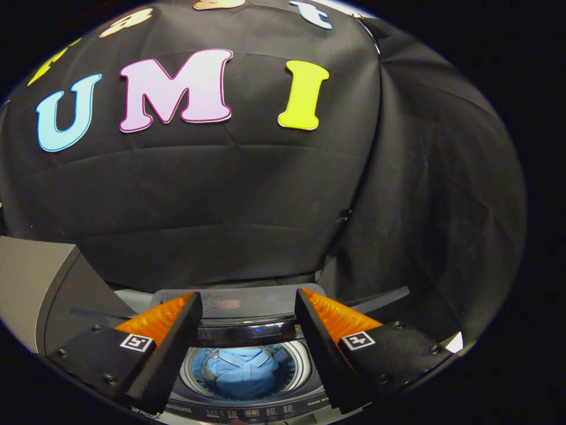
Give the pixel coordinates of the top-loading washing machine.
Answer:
(246, 408)

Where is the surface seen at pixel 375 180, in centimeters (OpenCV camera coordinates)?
(39.1, -15.1, 71.1)

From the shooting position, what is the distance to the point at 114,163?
41.6cm

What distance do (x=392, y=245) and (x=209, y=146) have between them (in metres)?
0.80

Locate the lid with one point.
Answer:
[246,307]

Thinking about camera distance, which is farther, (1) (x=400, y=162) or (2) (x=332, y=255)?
(2) (x=332, y=255)

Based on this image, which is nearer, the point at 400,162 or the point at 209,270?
the point at 400,162

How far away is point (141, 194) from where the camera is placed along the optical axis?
1.697 ft

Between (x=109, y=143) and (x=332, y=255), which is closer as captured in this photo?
(x=109, y=143)

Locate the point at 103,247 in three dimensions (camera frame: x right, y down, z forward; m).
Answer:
(-0.779, 0.179, 0.536)

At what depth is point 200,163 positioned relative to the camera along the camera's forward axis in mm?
544

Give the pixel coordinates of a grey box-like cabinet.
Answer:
(28, 283)

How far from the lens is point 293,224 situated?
799 millimetres

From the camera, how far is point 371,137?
0.67 meters

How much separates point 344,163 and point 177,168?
61.6cm

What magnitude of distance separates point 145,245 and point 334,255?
36.05 inches

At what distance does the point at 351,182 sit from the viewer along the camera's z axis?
0.77 metres

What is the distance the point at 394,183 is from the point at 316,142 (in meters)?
0.35

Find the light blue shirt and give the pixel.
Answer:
(244, 370)

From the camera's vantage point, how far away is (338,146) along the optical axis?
2.160 ft

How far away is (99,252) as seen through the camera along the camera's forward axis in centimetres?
53.6
